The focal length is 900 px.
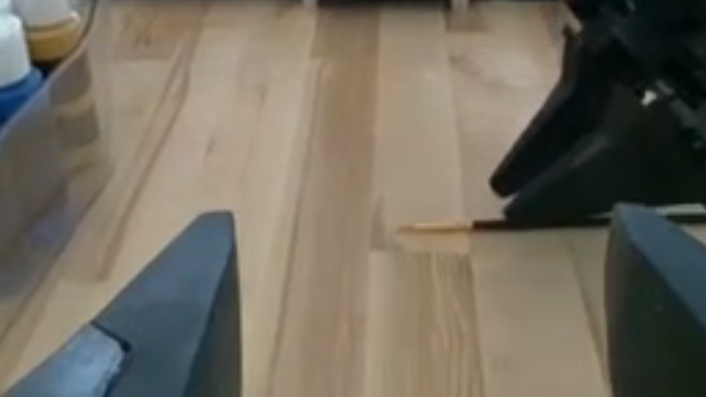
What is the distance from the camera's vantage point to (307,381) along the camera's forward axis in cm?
33.7

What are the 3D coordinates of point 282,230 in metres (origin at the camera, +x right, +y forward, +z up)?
(-0.033, 0.413, -0.014)

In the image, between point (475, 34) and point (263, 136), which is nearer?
point (263, 136)

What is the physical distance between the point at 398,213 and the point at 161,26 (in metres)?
0.27

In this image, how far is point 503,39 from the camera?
58.1 centimetres

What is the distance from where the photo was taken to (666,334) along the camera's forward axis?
0.08m

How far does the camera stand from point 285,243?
403mm

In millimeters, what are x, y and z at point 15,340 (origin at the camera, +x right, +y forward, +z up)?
(-133, 354, -56)

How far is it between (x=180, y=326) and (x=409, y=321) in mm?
289

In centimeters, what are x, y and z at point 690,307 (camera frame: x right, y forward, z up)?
(2.9, 7.8, -0.9)

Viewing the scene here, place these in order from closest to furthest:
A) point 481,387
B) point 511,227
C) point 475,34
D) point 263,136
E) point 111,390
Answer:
point 111,390, point 481,387, point 511,227, point 263,136, point 475,34

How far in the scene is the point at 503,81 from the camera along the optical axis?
53.2cm

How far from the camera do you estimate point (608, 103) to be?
378 millimetres

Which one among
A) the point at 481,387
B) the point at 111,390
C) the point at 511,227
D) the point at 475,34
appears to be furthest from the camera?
the point at 475,34

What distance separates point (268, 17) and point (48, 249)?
0.28m

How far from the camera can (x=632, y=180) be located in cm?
36.8

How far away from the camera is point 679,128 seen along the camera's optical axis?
1.107 feet

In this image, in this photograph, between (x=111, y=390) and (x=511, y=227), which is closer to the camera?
(x=111, y=390)

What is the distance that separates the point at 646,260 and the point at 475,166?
36.9 centimetres

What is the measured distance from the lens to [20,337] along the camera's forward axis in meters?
0.35

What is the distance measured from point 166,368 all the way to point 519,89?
47.0cm

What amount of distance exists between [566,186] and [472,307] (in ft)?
0.21

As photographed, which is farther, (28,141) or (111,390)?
(28,141)
